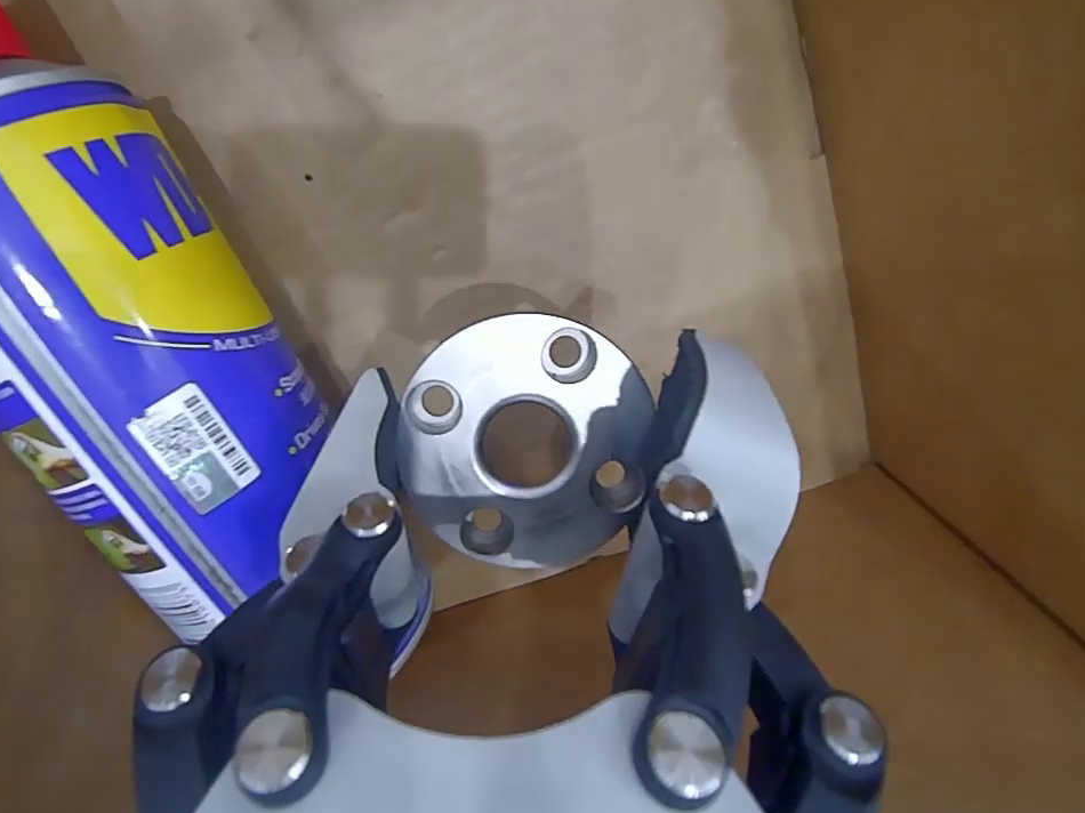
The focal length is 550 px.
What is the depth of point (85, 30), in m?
0.13
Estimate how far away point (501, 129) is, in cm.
14.2
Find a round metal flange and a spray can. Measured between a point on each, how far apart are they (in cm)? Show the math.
Round metal flange: at (490, 403), depth ~ 10.7 cm
Spray can: at (23, 210), depth ~ 9.1 cm
Difference across the image ~ 8.9 cm
Depth difference = 10.7 - 9.1 = 1.6 cm
Total distance = sqrt(difference across the image**2 + depth difference**2) = sqrt(8.9**2 + 1.6**2) = 9.0 cm
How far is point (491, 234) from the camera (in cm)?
15.3
